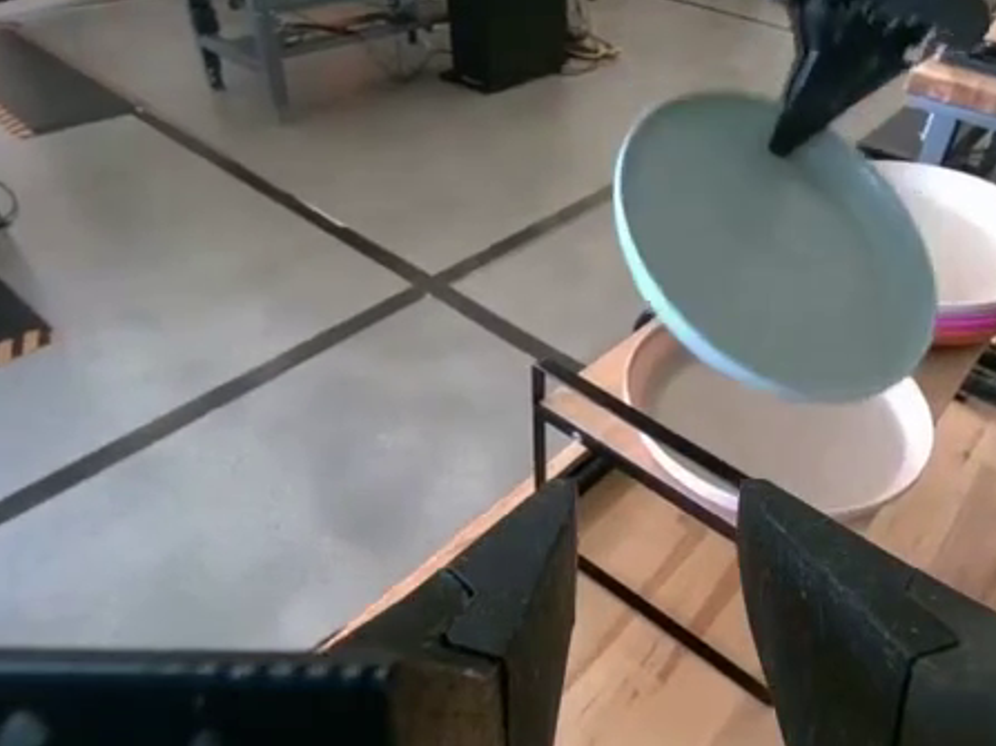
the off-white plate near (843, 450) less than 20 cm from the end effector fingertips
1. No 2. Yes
1
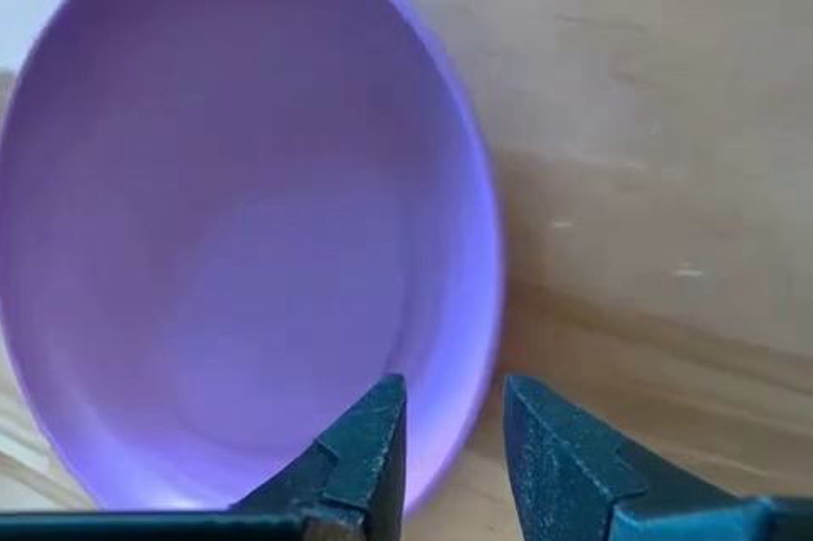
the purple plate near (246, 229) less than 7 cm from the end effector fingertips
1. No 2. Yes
1
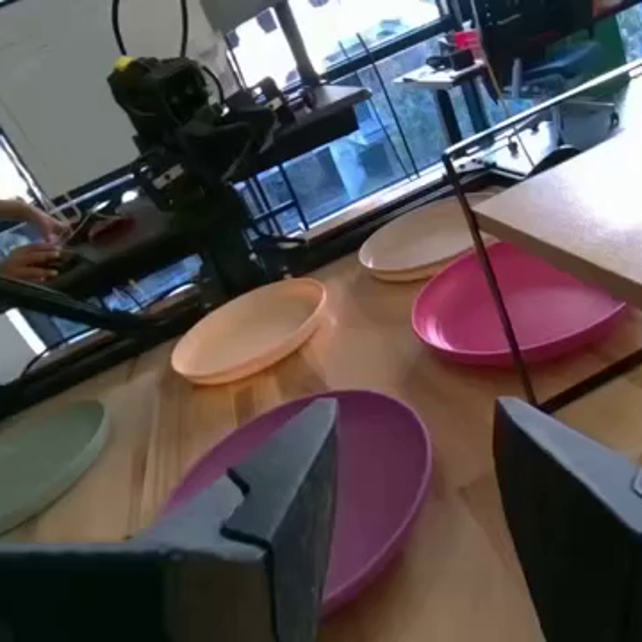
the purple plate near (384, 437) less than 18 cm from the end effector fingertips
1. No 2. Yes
1
